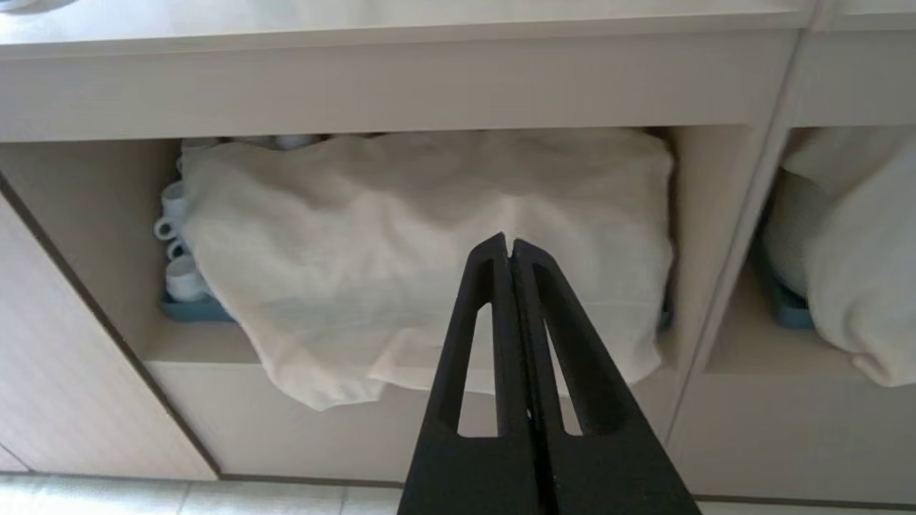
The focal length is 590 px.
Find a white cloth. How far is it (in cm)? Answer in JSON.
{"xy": [334, 231], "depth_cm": 83.6}
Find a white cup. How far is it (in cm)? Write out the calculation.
Pixel: (188, 290)
Endpoints: (173, 260), (193, 301)
Size in pixels = √((193 - 173)² + (301 - 260)²) = 46 px
True size ≈ 7.3 cm
Distance = focal length · true size / size in pixels = 590 · 7.3 / 46 = 93.6 cm
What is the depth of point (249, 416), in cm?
99.2
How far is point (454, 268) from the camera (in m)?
0.813
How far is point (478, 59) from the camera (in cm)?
52.2
